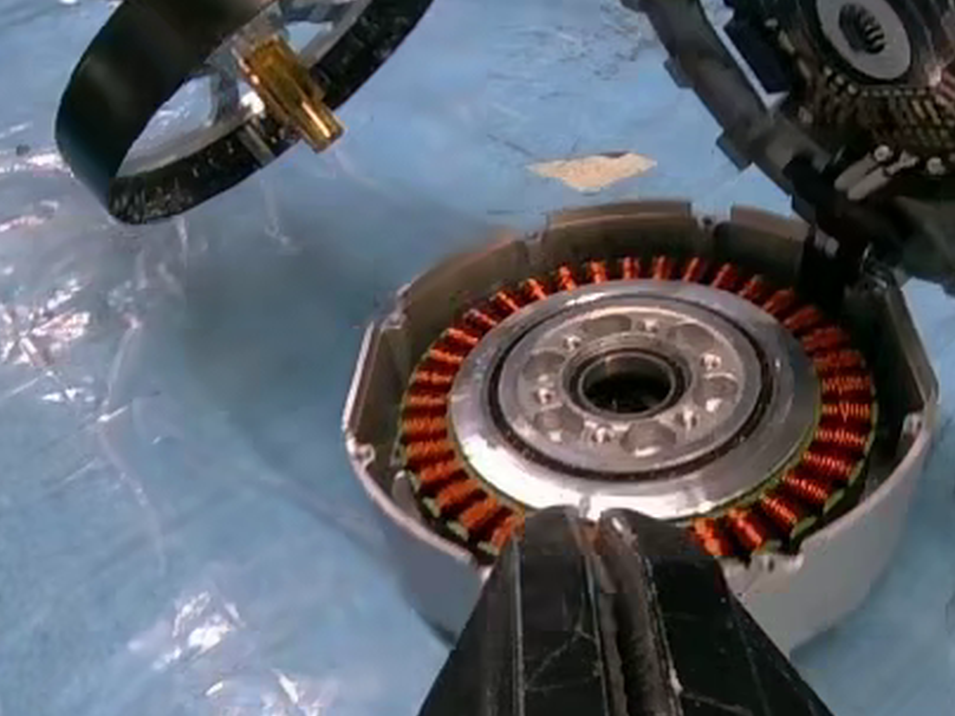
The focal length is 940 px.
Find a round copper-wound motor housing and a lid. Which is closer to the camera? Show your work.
Round copper-wound motor housing: at (452, 466), depth ≈ 14.7 cm
Lid: at (951, 57), depth ≈ 11.0 cm
Depths: 11.0 < 14.7
Answer: lid
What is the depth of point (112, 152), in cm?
16.1
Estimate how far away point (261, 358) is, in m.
0.223
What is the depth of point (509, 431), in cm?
15.0
